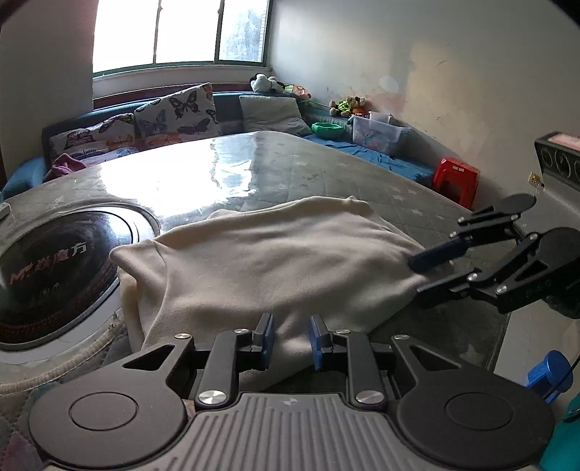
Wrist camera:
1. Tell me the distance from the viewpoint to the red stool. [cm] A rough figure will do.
150 cm
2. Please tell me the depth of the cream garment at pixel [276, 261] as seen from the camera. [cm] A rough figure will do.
21 cm
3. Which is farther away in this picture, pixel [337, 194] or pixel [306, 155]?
Pixel [306, 155]
